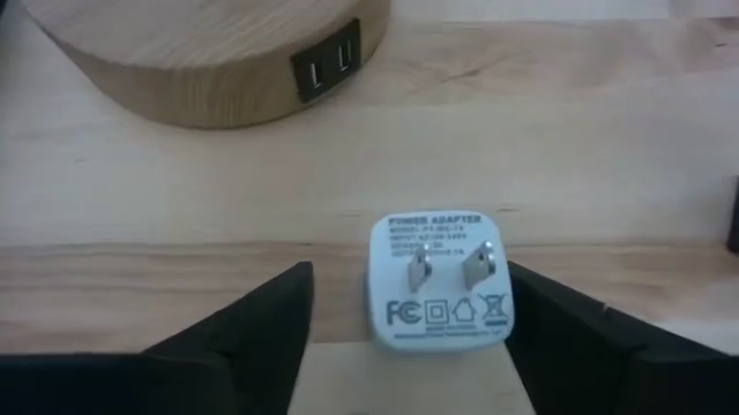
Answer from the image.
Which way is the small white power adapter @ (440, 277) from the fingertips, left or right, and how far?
Right: 0.6 cm.
